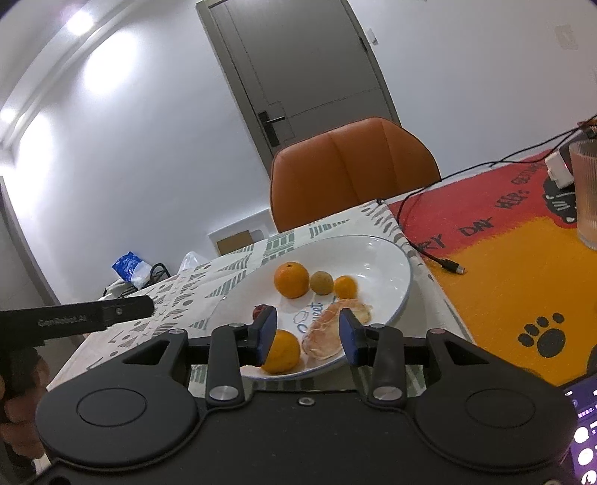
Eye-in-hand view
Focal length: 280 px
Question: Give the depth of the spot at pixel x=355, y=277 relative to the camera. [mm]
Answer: 294

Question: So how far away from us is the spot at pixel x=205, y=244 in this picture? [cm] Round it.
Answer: 186

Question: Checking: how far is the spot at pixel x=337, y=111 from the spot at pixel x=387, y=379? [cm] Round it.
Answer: 171

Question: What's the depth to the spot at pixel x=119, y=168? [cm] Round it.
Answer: 163

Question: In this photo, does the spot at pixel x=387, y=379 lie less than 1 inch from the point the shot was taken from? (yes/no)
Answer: No

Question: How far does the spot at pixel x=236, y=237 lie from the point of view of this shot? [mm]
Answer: 1796

